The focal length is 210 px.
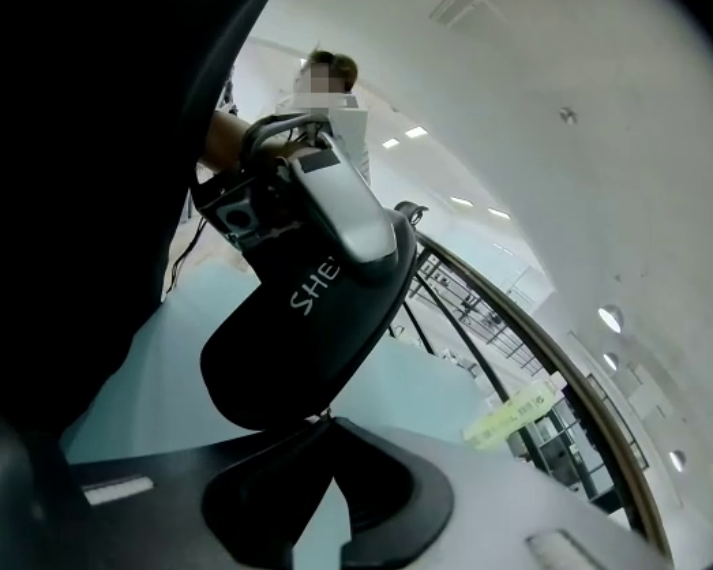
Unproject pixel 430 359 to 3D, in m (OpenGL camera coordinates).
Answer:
(0.204, -0.198, -0.530)

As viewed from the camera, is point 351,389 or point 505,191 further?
point 505,191

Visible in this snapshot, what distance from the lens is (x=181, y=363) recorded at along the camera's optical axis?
16.7 cm

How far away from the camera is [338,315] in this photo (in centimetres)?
10.4

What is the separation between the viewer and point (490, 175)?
8.681 ft

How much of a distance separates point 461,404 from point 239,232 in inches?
22.11

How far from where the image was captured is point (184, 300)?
0.234 m

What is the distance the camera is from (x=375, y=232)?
10.5 cm

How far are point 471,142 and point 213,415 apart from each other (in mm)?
3443

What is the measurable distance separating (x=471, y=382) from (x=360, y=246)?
67.0cm

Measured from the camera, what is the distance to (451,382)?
498mm

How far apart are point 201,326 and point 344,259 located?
0.763ft

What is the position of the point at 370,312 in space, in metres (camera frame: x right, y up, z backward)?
(0.007, -0.014, -0.105)

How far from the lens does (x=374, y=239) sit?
105 mm

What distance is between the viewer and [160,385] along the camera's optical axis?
13.5 centimetres

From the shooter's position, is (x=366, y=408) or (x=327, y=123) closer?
(x=327, y=123)

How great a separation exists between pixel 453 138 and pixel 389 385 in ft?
10.529

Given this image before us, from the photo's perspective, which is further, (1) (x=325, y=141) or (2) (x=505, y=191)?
(2) (x=505, y=191)

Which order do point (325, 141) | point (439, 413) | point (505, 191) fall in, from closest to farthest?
1. point (325, 141)
2. point (439, 413)
3. point (505, 191)

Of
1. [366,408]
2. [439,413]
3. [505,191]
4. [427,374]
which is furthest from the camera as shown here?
[505,191]

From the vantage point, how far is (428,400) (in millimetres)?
377

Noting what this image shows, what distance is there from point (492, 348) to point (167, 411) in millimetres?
5855

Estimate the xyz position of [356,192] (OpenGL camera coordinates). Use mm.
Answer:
(1, 51, -112)
